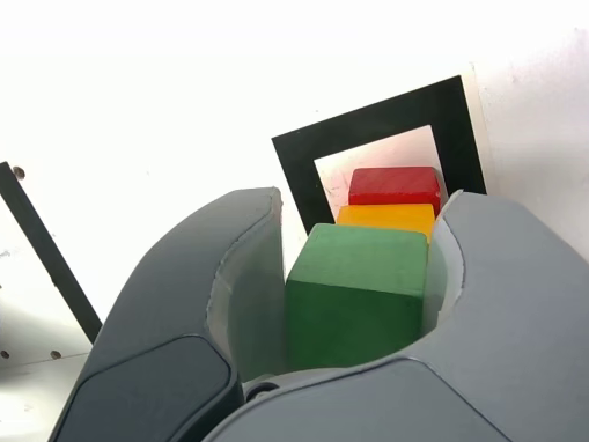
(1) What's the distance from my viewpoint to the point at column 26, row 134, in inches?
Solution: 10.7 inches
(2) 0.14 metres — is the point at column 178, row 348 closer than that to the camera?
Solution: yes
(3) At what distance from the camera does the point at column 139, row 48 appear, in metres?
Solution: 0.238 metres
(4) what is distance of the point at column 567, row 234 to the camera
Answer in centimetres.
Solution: 23.3 centimetres
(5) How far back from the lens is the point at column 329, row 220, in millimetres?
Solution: 255 millimetres
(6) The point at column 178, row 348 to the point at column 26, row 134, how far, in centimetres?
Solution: 25.9 centimetres
